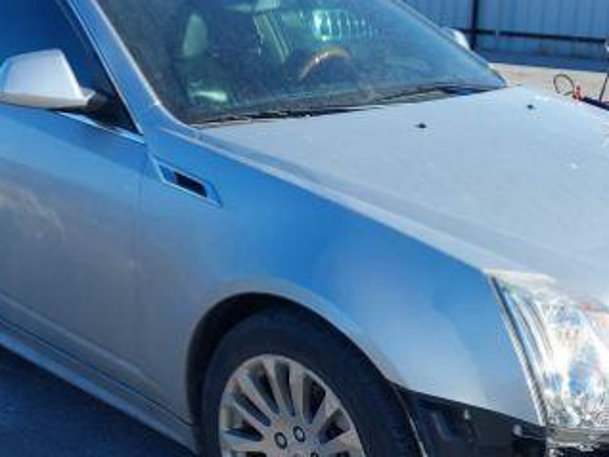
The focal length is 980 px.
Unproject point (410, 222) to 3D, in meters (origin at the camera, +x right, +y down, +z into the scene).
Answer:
(0.27, -0.01, 2.47)

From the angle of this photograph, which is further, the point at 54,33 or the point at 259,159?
the point at 54,33

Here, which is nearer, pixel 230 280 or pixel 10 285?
pixel 230 280

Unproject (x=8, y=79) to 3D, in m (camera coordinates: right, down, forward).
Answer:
(-0.93, -0.47, 3.13)

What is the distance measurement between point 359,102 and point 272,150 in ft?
2.16

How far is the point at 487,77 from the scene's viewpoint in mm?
4003

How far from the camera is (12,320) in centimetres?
369

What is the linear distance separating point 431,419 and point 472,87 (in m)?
1.84

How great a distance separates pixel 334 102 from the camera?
132 inches

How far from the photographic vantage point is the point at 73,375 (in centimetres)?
346

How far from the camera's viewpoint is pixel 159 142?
297cm

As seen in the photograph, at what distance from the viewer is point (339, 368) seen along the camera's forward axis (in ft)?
8.00

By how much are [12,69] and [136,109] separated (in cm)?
43

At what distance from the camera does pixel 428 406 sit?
2.31 meters

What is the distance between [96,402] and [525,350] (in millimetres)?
2175

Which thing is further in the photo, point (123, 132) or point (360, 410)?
point (123, 132)

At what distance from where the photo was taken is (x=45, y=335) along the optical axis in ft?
11.6

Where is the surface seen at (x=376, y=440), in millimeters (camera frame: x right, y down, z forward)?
(177, 522, 2391)

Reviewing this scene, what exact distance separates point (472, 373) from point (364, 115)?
125cm

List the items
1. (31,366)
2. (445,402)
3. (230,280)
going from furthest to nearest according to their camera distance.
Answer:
(31,366)
(230,280)
(445,402)

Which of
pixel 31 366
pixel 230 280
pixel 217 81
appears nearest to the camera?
pixel 230 280

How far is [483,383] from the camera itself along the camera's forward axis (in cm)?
223

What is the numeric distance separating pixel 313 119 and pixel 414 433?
1196mm
